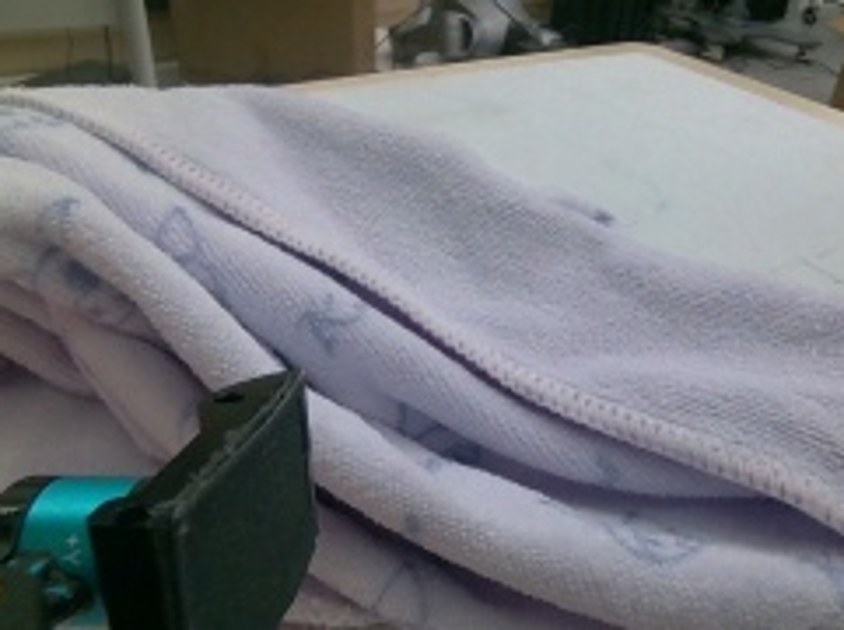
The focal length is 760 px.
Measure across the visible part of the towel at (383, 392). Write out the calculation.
Actual span ≈ 11.2 cm
Edges: (360, 624), (409, 133)
Apparent span = √((409 - 360)² + (624 - 133)²) = 493 px
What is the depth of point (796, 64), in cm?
317.2
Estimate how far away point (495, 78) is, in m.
0.481
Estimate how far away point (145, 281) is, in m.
0.121
